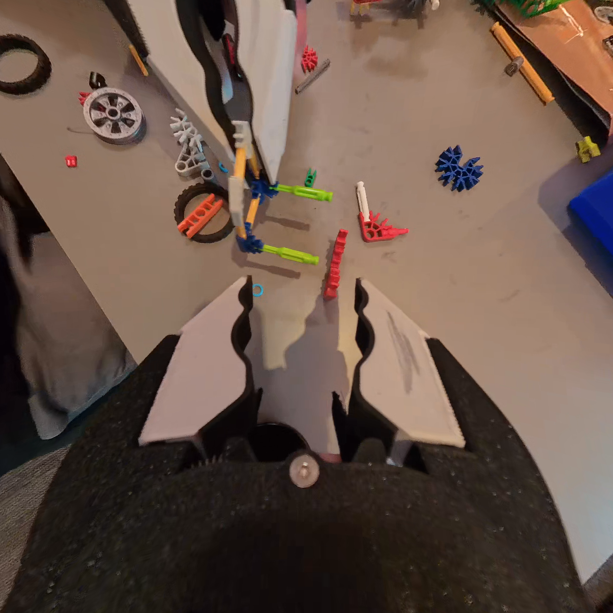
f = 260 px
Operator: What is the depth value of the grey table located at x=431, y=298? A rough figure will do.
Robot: ~20 cm.
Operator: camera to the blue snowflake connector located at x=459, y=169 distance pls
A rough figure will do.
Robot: ~21 cm.
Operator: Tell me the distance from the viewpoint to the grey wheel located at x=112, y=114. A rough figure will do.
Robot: ~19 cm.
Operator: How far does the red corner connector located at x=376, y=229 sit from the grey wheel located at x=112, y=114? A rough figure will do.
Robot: ~22 cm.
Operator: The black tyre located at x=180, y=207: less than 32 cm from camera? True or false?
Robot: True.
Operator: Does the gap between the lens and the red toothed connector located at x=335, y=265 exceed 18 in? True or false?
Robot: False.
